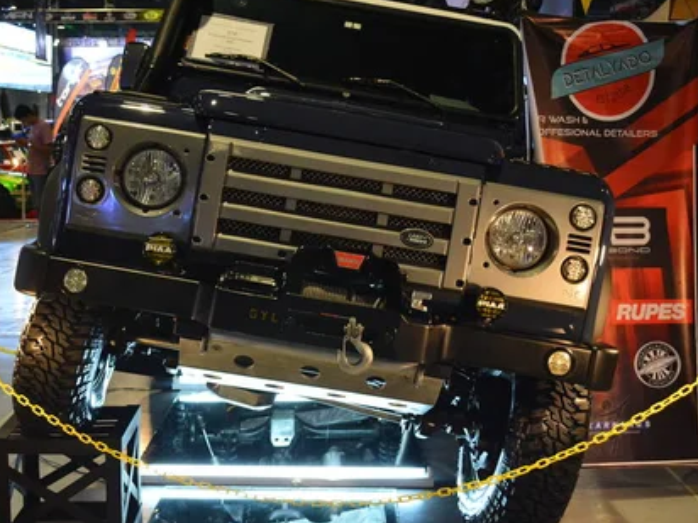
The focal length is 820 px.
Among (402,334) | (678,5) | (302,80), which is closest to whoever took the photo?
(402,334)

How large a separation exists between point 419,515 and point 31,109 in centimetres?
931

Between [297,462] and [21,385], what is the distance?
1.45 m

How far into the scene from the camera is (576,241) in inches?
114

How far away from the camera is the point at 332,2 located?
3919 mm

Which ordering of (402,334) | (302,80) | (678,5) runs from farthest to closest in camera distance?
(678,5) > (302,80) > (402,334)

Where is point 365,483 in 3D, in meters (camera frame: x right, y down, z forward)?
(0.07, 1.00, 3.71)

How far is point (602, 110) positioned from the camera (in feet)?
13.2

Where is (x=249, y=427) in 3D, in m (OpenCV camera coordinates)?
(-0.52, 0.87, 4.31)

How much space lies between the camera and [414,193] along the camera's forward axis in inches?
112

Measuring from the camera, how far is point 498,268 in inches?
114

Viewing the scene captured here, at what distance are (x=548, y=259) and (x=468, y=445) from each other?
4.08 ft

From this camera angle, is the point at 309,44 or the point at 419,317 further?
the point at 309,44

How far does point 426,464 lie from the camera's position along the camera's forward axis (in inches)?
157

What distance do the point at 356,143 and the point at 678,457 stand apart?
253cm

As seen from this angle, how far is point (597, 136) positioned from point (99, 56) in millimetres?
18590

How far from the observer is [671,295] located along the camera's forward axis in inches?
162

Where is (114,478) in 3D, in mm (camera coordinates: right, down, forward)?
(-896, 827, 3113)

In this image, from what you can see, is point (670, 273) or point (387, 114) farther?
point (670, 273)

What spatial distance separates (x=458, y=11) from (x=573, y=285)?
182 centimetres

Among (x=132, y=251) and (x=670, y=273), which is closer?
(x=132, y=251)

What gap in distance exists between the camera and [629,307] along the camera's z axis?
4.11 meters

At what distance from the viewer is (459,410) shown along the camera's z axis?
3.37 metres
